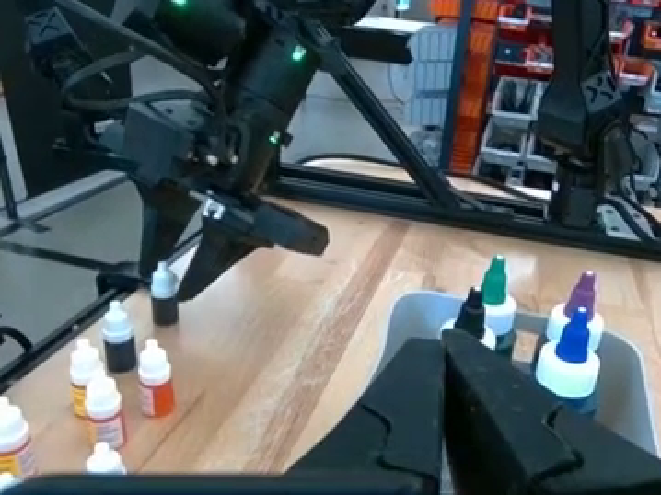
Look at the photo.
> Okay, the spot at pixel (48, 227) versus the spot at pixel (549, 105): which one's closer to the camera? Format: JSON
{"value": "spot at pixel (549, 105)"}
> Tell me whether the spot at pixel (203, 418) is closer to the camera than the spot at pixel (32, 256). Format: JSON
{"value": true}
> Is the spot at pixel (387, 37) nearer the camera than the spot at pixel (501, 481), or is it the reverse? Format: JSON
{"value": "spot at pixel (501, 481)"}
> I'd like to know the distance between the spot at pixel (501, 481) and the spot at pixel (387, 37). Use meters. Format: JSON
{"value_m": 4.30}
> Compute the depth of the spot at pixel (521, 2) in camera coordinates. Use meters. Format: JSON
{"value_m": 2.13}
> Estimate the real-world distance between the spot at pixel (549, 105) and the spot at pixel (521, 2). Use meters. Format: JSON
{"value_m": 1.79}
